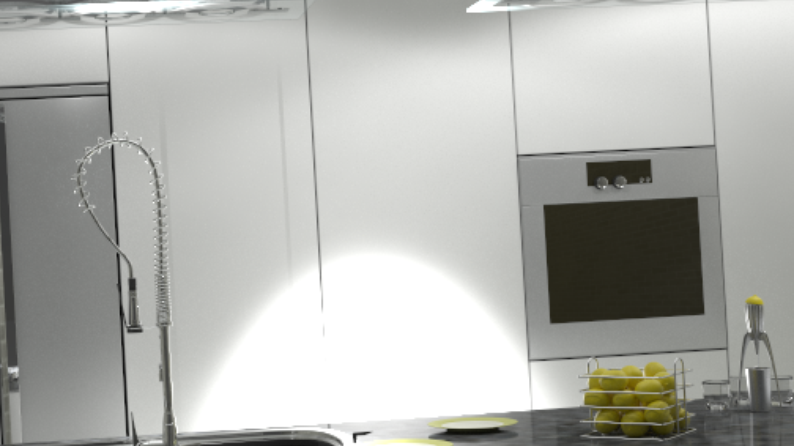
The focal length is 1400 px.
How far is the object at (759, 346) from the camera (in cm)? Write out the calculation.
Edge pixels: (747, 298), (747, 397)
Real size ≈ 24.6 cm
Size in the image = 397 − 298 = 99 px
Depth = focal length × real size / size in the image = 1400 × 24.6 / 99 = 347.9 cm
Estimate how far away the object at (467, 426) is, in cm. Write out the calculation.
Edge pixels: (431, 427), (517, 422)
Real size ≈ 20.9 cm
Size in the image = √((517 − 431)² + (427 − 422)²) = 86 px
Depth = focal length × real size / size in the image = 1400 × 20.9 / 86 = 340.2 cm
